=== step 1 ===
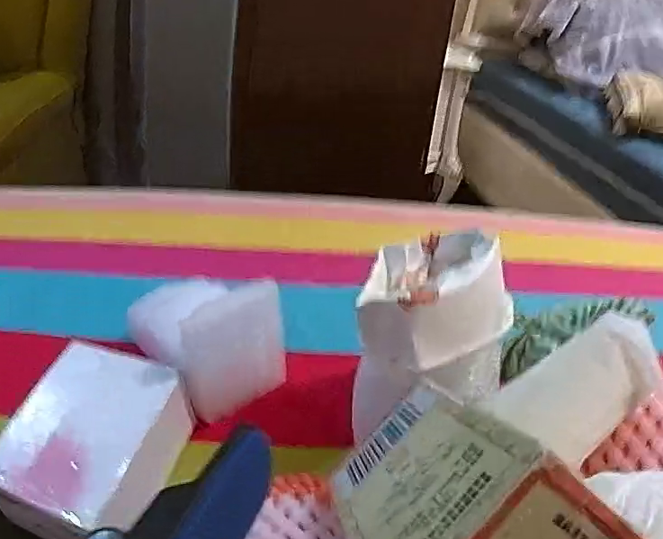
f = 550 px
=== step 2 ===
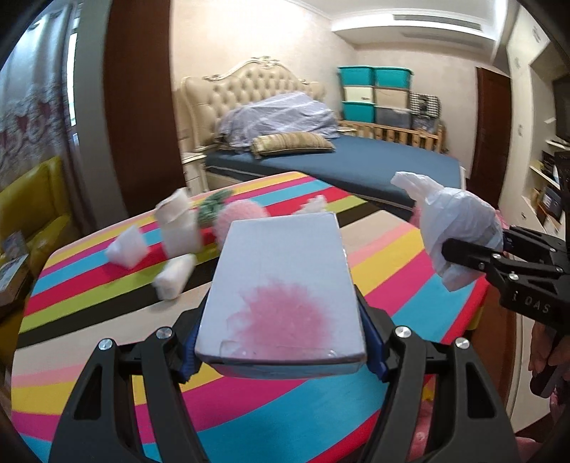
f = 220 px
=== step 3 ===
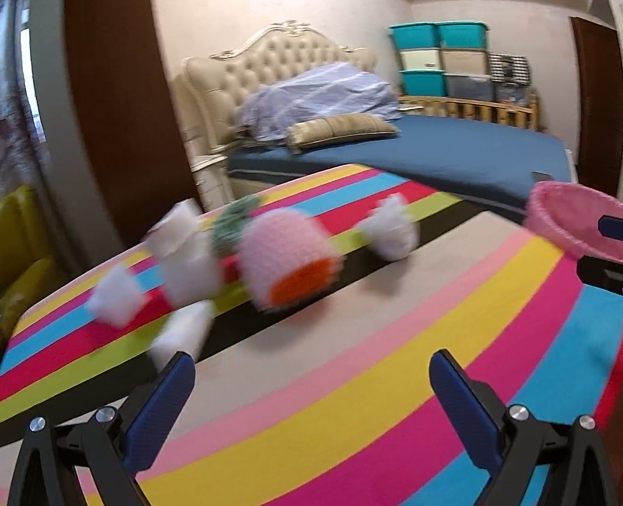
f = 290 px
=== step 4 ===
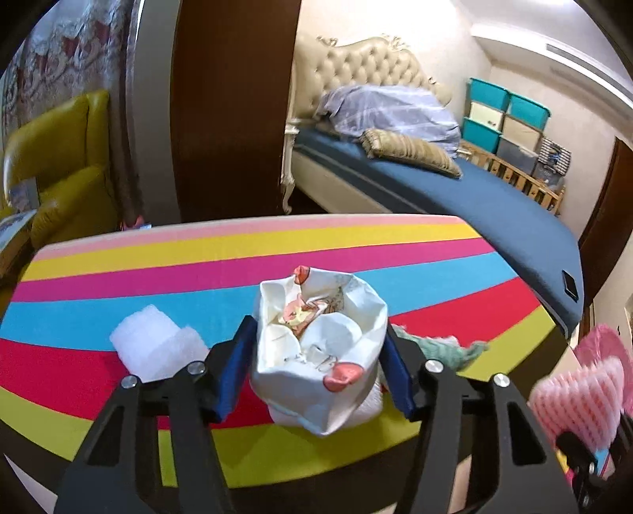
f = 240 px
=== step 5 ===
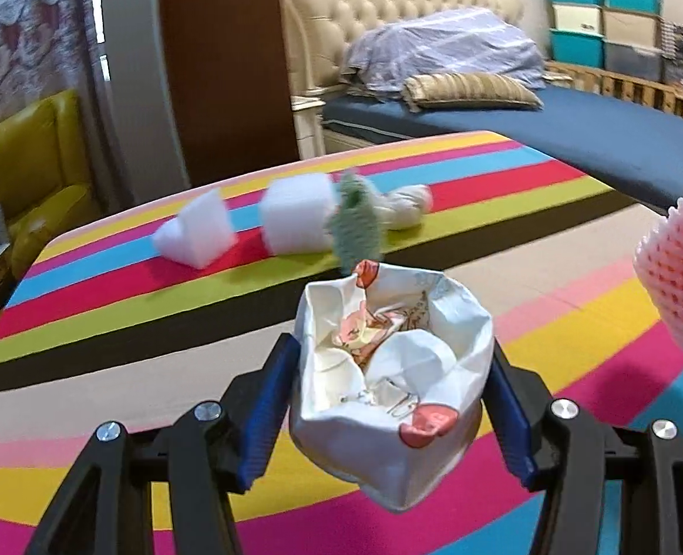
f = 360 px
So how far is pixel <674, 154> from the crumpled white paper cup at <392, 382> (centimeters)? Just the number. 134.6
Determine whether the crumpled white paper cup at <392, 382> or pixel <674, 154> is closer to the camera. crumpled white paper cup at <392, 382>
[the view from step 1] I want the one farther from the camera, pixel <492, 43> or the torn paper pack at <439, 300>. pixel <492, 43>
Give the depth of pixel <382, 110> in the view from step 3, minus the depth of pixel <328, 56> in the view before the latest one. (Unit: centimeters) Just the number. 59.7
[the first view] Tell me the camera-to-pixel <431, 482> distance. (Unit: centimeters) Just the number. 12.0
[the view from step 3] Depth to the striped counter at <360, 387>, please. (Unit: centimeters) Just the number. 17.6
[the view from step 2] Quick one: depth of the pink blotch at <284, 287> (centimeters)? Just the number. 10.0
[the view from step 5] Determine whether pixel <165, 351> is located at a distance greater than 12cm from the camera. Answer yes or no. yes
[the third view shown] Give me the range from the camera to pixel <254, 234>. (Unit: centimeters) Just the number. 24.8
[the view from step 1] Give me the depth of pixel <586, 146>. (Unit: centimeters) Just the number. 128.3
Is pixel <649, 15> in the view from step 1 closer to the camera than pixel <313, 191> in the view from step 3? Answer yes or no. no
